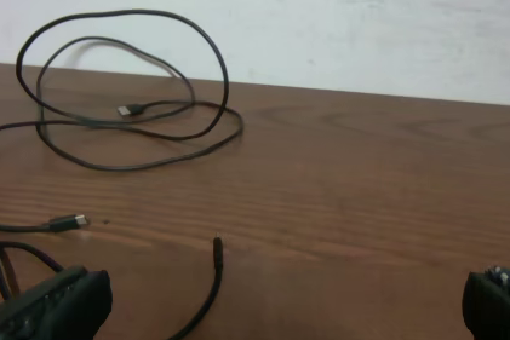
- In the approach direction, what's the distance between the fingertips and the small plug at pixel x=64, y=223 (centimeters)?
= 19.3
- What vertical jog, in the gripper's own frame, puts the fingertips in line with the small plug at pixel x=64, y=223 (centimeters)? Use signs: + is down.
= 12.4
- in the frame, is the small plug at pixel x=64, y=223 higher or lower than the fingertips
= higher
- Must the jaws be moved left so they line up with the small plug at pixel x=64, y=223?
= yes
